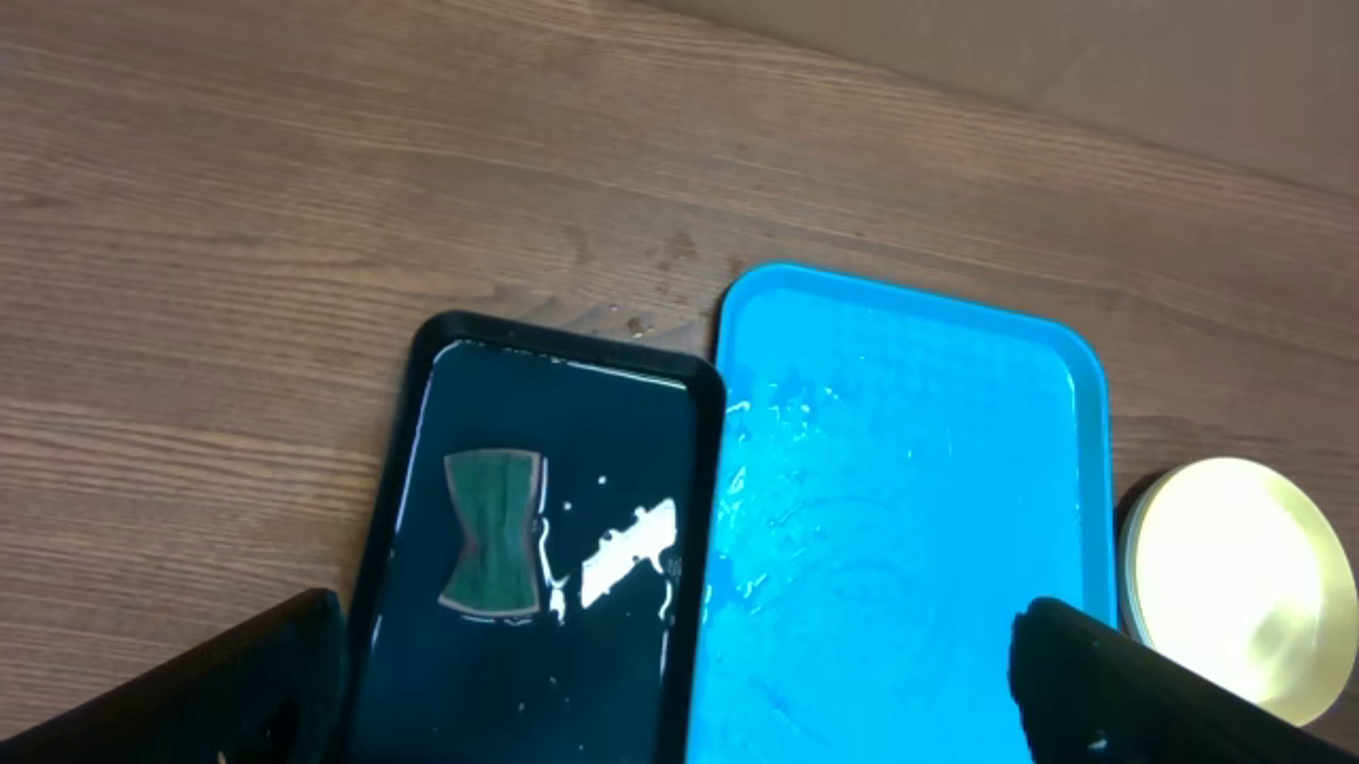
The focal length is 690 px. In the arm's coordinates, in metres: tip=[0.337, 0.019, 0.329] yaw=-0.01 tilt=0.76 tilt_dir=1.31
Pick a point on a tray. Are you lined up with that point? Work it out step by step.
Tray: pixel (525, 608)
Spot straight below the gripper: (549, 587)
Offset right in the picture ≈ -0.013 m
Offset up in the picture ≈ -0.011 m
Picture right, in the arm's axes = (cos(yaw), sin(yaw)) = (cos(-0.01), sin(-0.01)) = (1.000, -0.010)
Picture up, in the arm's axes = (-sin(yaw), cos(yaw)) = (0.010, 1.000)
Move = offset right · picture right + offset up · picture up = -0.013 · (1.000, -0.010) + (-0.011) · (0.010, 1.000) = (-0.013, -0.011) m
New position = tip + move = (0.337, 0.019) + (-0.013, -0.011) = (0.324, 0.008) m
Length of the move = √((-0.013)² + (-0.011)²) = 0.017 m
Lined up (within 0.02 m)? 0.017 < 0.02, so yes
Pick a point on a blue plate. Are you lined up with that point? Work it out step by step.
Blue plate: pixel (914, 501)
Spot straight below the gripper: (549, 587)
Offset right in the picture ≈ 0.242 m
Offset up in the picture ≈ 0.057 m
Picture right, in the arm's axes = (cos(yaw), sin(yaw)) = (cos(-0.01), sin(-0.01)) = (1.000, -0.010)
Picture up, in the arm's axes = (-sin(yaw), cos(yaw)) = (0.010, 1.000)
Move = offset right · picture right + offset up · picture up = 0.242 · (1.000, -0.010) + 0.057 · (0.010, 1.000) = (0.243, 0.055) m
New position = tip + move = (0.337, 0.019) + (0.243, 0.055) = (0.580, 0.074) m
Length of the move = √(0.243² + 0.055²) = 0.249 m
Lined up (within 0.02 m)? 0.249 ≥ 0.02, so no
